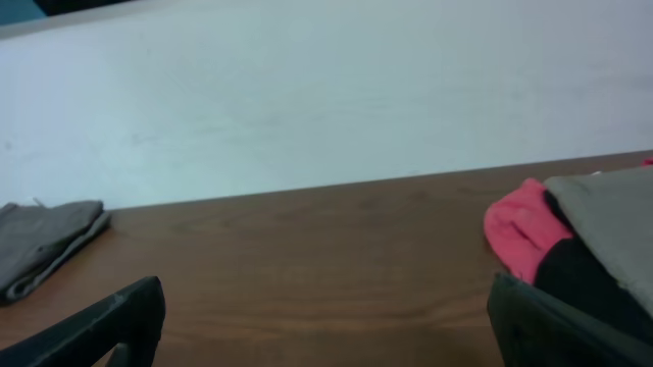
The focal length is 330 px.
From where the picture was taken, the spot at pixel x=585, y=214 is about 15.1 inches away.
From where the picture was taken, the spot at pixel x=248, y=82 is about 22.6 inches away.
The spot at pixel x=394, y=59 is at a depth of 21.6 inches.
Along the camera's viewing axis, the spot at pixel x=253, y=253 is 19.3 inches out.
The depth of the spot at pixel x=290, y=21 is 20.8 inches.
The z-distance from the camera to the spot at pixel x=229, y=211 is 24.8 inches.
